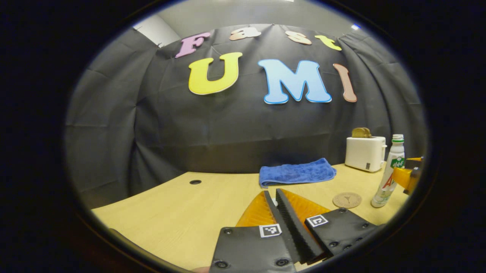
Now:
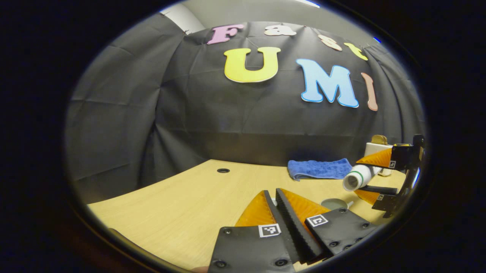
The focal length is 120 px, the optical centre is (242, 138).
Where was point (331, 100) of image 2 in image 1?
[298, 98]
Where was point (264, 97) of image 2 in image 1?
[227, 106]
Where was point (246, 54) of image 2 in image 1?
[209, 63]
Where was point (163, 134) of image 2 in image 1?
[143, 151]
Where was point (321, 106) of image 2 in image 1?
[288, 106]
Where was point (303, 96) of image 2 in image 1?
[266, 99]
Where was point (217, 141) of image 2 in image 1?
[189, 154]
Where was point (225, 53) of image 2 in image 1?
[190, 65]
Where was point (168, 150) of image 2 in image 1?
[150, 166]
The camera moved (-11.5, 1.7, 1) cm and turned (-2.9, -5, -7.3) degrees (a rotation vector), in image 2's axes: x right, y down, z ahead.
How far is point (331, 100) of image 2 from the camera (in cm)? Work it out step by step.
In image 1: (298, 98)
Lens distortion: too large to triangulate
Estimated depth ≈ 48.6 cm
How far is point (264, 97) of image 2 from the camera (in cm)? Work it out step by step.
In image 1: (227, 106)
Lens distortion: too large to triangulate
Estimated depth ≈ 58.2 cm
